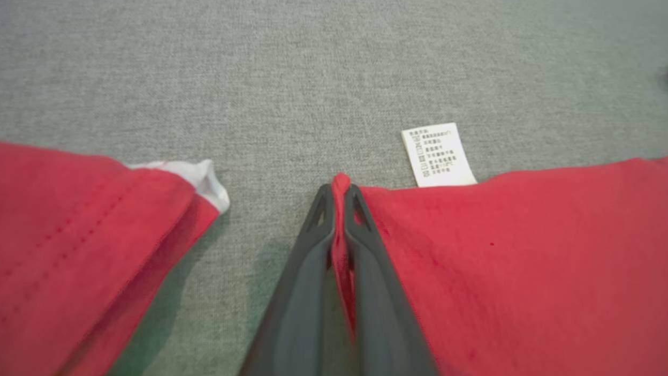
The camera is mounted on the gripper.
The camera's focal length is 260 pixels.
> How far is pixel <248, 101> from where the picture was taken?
Approx. 113mm
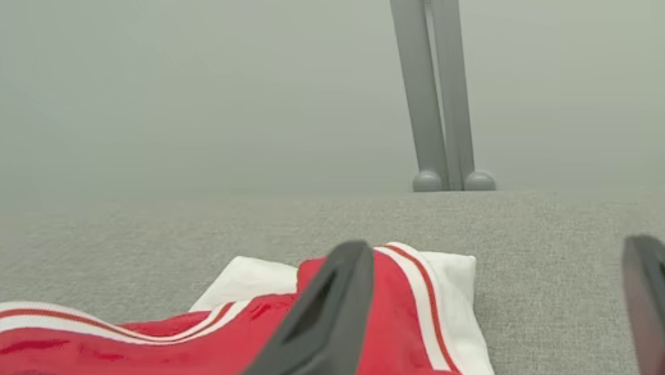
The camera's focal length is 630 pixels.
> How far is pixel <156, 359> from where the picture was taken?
Approx. 259mm
